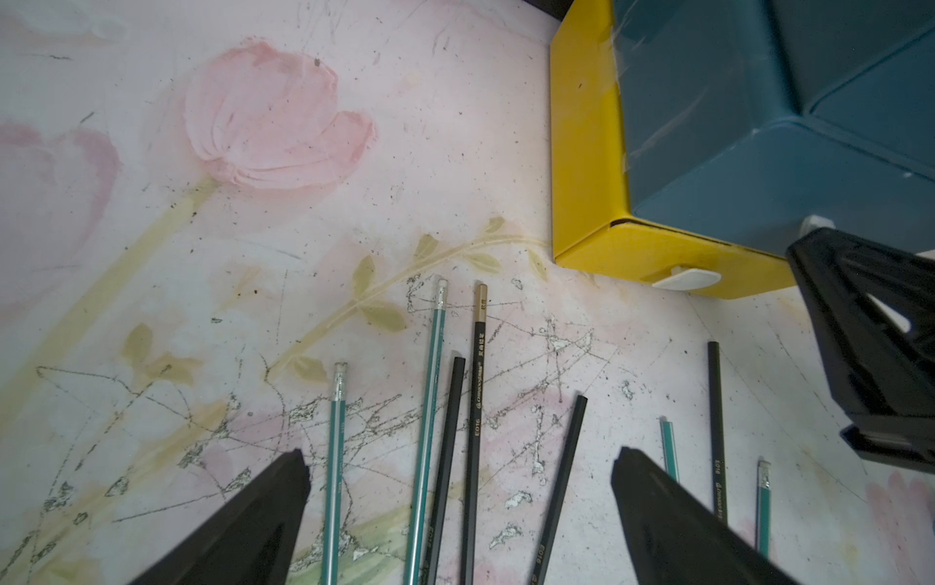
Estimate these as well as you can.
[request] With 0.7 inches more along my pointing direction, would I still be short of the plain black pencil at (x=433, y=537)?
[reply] Yes.
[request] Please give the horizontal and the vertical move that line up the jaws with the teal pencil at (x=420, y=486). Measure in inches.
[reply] Left: 0.9 inches and down: 3.5 inches.
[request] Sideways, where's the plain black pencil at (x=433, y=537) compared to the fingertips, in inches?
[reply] Left: 0.6 inches.
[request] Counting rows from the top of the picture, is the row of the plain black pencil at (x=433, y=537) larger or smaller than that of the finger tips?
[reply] Larger.
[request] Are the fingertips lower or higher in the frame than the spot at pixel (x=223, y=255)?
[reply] Lower.
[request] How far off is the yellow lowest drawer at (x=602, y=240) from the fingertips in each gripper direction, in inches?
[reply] Right: 3.5 inches, up: 0.7 inches and forward: 5.2 inches.
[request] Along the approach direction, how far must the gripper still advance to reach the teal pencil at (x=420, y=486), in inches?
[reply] About 2.1 inches.
